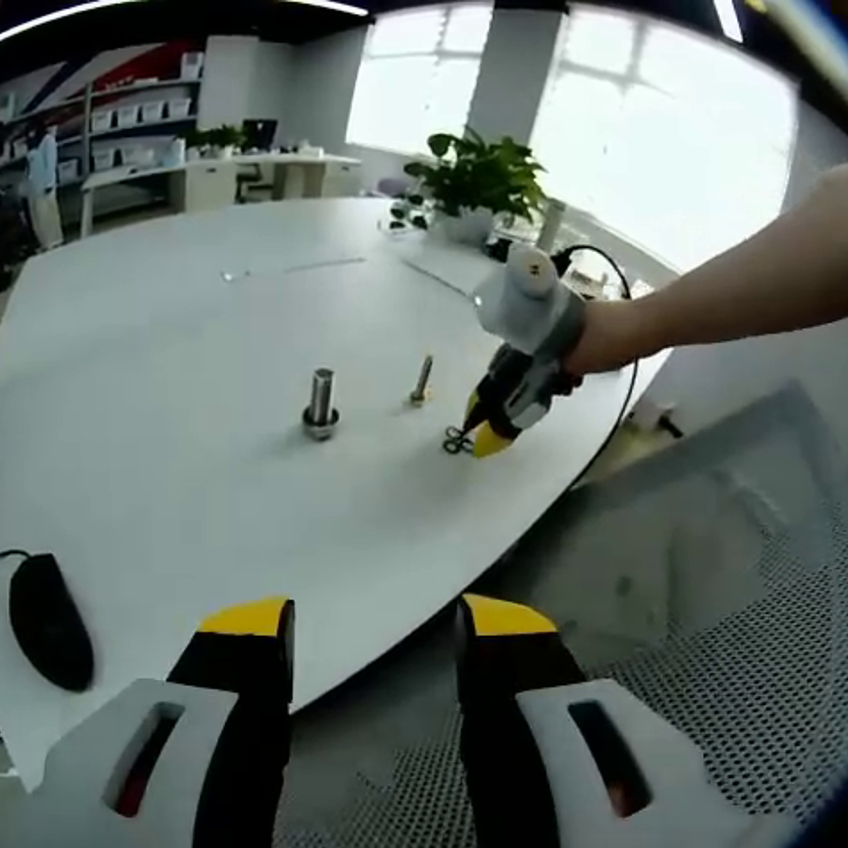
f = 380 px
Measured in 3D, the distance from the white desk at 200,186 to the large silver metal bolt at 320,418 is 299.6 cm.
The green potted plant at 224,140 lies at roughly 240.8 cm from the camera.
